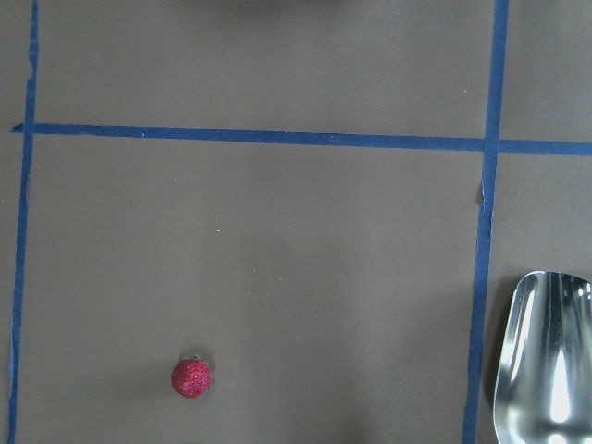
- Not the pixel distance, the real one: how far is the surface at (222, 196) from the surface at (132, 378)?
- Roughly 7.1 inches.
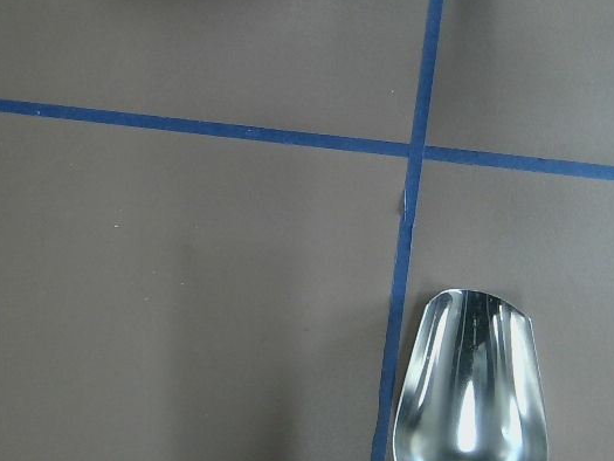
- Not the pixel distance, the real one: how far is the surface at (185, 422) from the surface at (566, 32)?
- Roughly 15.7 inches.
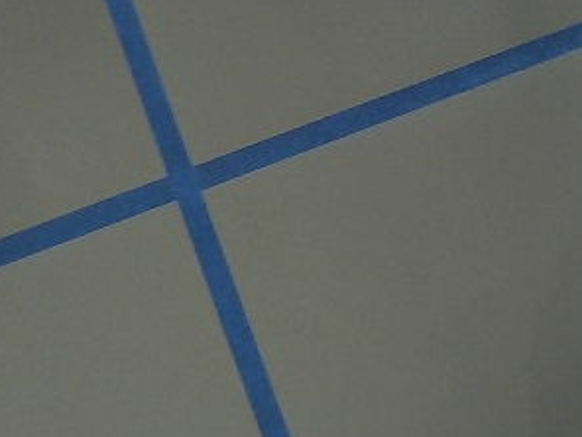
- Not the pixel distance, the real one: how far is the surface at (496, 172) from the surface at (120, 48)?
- Roughly 6.1 inches.
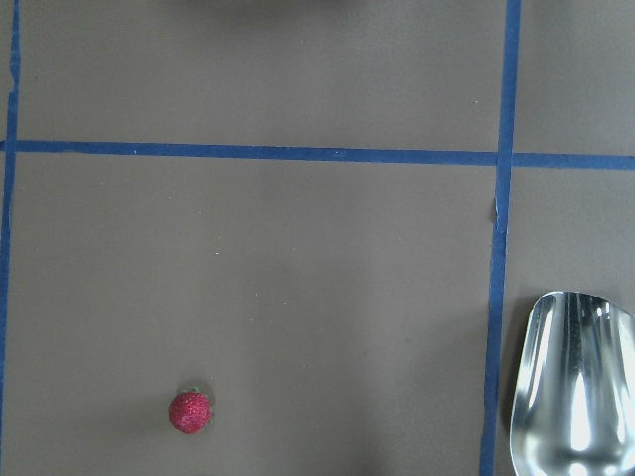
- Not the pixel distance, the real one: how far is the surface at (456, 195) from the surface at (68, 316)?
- Roughly 13.0 inches.
